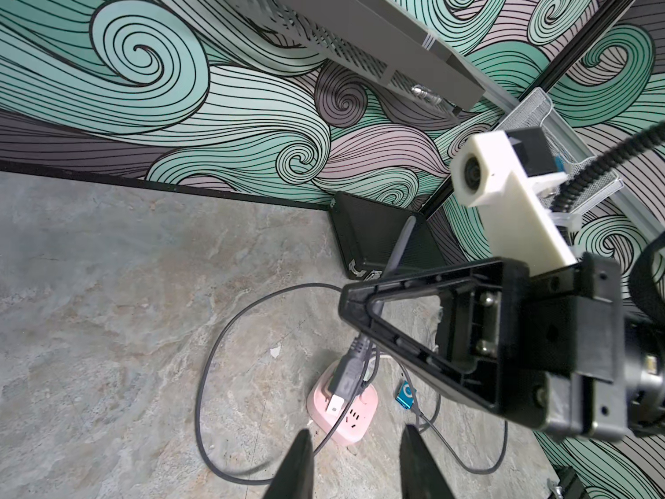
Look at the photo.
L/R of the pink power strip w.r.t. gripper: left
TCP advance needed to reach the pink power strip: 0.223 metres
